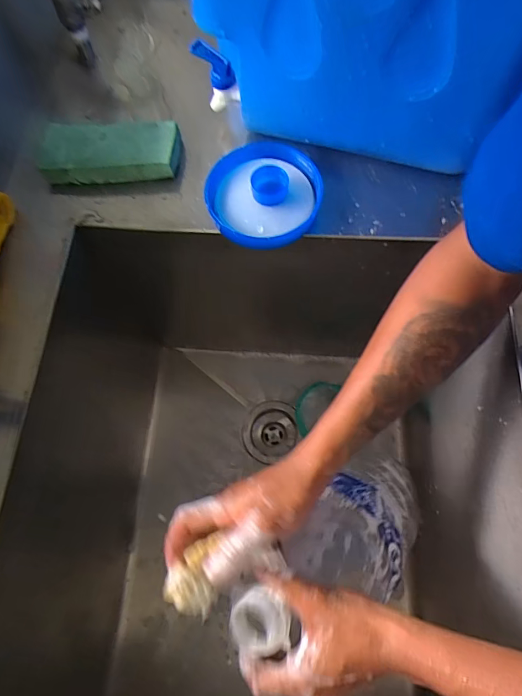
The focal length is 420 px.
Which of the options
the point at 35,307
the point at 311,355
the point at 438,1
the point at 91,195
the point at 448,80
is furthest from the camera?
the point at 311,355

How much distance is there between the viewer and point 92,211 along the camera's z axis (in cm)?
46.7

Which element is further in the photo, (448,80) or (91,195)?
(91,195)

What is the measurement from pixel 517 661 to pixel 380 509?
0.589ft

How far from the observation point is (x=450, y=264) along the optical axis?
323 mm

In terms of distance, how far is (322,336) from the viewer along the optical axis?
0.77m

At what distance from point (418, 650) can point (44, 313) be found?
43.0 cm

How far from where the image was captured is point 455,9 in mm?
312

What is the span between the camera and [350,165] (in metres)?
0.49

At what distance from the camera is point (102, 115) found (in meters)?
0.58

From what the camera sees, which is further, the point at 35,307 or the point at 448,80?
the point at 35,307

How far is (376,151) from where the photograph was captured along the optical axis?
45.9cm

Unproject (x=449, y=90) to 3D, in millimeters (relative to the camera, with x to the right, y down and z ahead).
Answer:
(168, -228, 375)

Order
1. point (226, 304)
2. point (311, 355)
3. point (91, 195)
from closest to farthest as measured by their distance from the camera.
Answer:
point (91, 195), point (226, 304), point (311, 355)

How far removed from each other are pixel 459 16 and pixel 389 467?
511 millimetres

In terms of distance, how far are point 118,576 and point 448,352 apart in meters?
0.69

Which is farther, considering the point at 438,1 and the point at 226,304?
the point at 226,304

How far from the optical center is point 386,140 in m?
0.44

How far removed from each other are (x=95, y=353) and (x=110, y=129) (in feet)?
1.84

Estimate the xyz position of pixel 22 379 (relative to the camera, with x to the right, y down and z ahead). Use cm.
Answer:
(-22.9, 3.0, 40.4)

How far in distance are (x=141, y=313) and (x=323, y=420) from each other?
1.449ft

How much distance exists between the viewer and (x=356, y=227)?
45.8cm

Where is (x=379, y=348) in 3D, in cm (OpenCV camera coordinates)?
(10.0, 0.1, 35.6)
